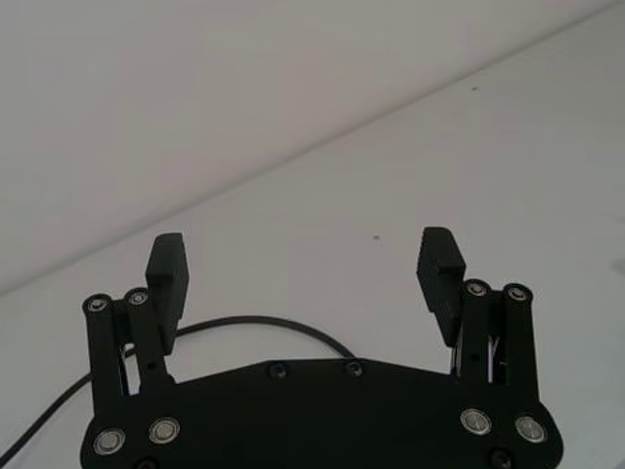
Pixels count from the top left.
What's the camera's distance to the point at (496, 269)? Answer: About 38.1 cm
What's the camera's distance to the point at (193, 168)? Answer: About 50.6 cm
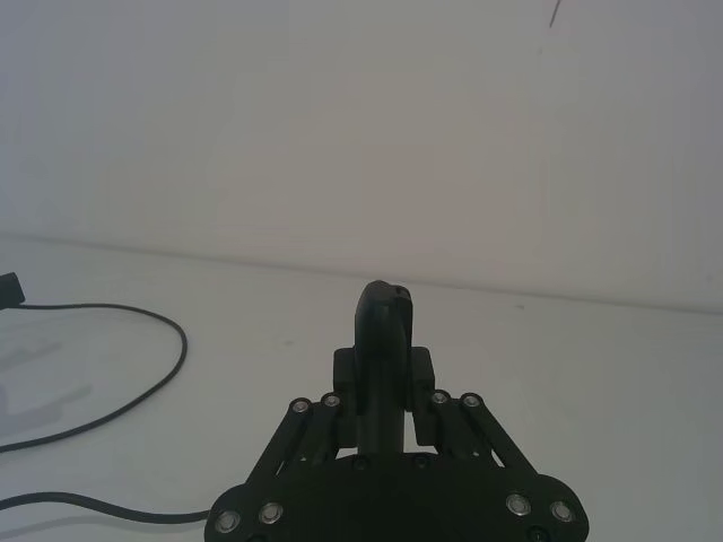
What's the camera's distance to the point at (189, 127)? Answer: About 53.2 cm
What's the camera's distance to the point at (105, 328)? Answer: About 42.7 cm
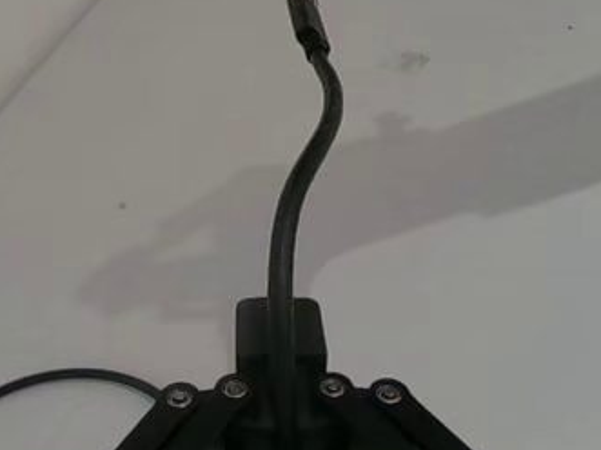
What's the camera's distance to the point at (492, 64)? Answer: About 43.8 cm
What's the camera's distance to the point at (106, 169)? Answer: About 43.2 cm
